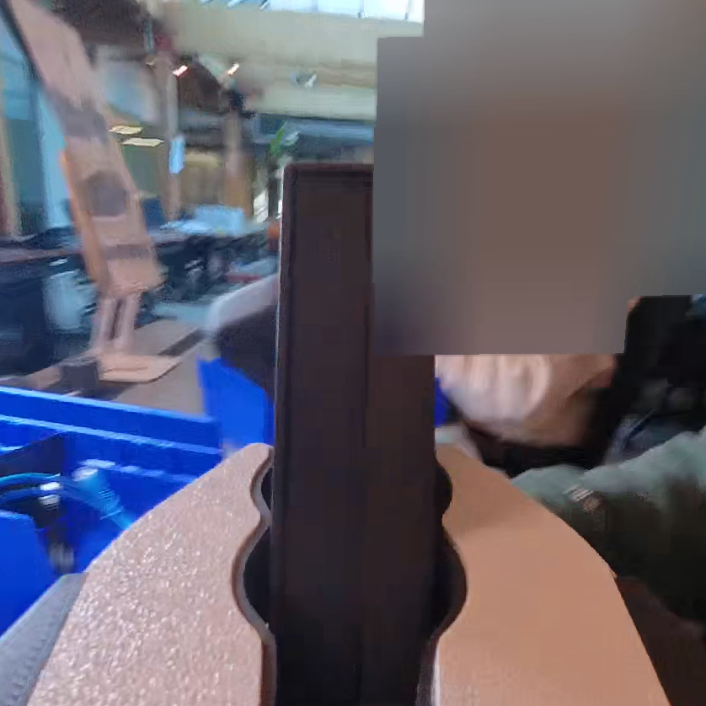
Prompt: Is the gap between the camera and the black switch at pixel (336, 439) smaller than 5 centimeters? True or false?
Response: false

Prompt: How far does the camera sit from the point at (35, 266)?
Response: about 364.1 centimeters

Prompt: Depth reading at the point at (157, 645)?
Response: about 7.6 centimeters

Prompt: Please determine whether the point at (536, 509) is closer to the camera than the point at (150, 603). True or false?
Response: false

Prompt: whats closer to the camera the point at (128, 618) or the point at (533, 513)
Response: the point at (128, 618)

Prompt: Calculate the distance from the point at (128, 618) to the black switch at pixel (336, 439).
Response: about 3.7 centimeters

